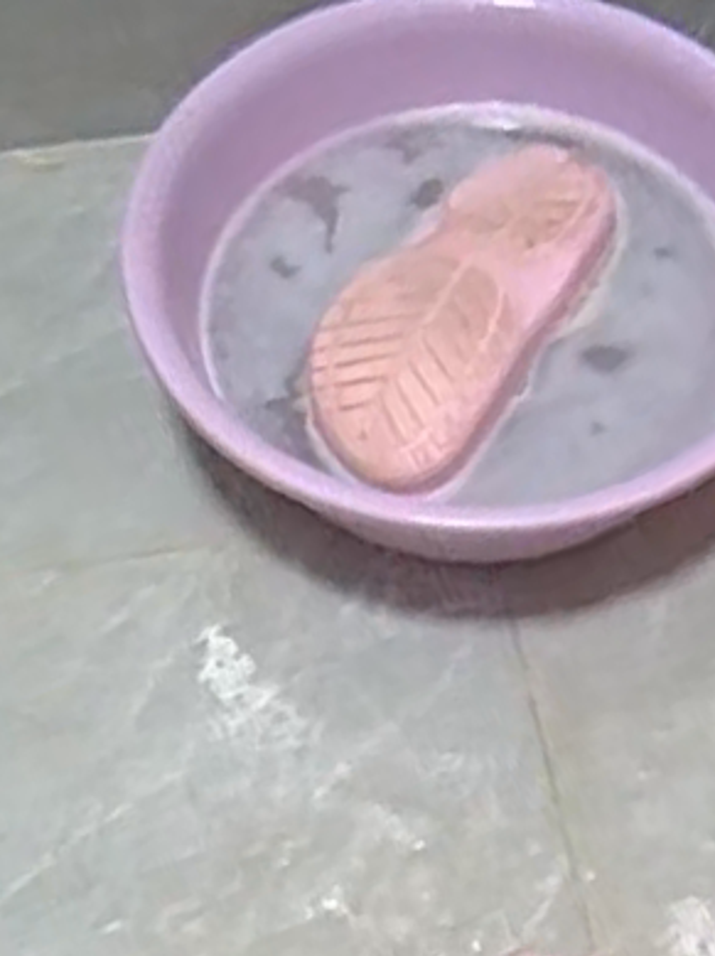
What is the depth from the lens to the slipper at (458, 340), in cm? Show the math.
Edges: (560, 146), (339, 465)
True size across the line of sight ≈ 20.9 cm
Apparent size = √((560 − 339)² + (465 − 146)²) = 388 px
Focal length ≈ 1430 px
Depth = focal length × true size ÷ apparent size = 1430 × 20.9 ÷ 388 = 77.0 cm
